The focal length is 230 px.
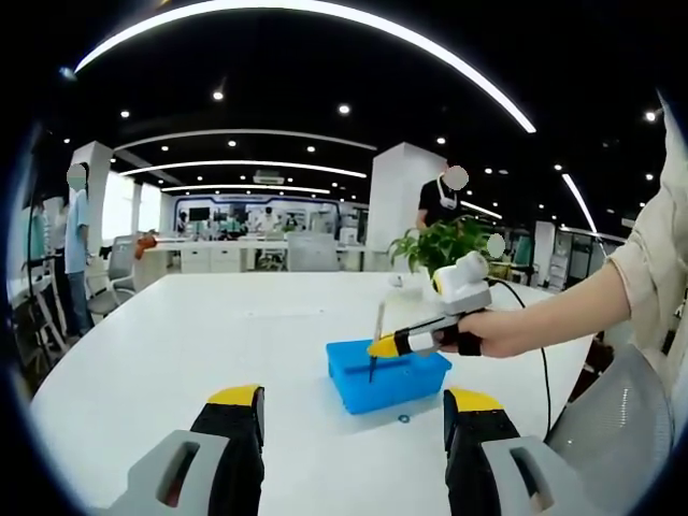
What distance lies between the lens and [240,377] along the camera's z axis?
11.86 inches

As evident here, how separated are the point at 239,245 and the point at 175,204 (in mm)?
4199

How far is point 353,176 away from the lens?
197.83 inches

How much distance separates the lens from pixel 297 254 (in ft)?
5.907

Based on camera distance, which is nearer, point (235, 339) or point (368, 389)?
point (368, 389)

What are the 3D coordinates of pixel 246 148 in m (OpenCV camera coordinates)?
(-2.253, -2.691, 3.661)

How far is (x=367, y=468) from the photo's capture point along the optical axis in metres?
0.179

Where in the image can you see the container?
[387, 376]

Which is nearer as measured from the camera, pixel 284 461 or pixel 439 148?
pixel 284 461

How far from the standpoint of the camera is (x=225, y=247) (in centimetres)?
231.3

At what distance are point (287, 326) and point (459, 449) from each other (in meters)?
0.502

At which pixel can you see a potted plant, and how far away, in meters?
(440, 245), 0.711 meters

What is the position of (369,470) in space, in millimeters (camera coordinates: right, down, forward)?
(13, 197, 176)

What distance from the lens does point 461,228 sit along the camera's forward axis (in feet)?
2.413

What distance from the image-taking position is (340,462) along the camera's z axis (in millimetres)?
184

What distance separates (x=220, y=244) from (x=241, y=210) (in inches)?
114.22

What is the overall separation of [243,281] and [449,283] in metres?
0.855

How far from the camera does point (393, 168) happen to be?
3.313 meters

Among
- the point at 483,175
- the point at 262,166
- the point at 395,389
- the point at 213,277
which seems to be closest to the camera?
the point at 395,389
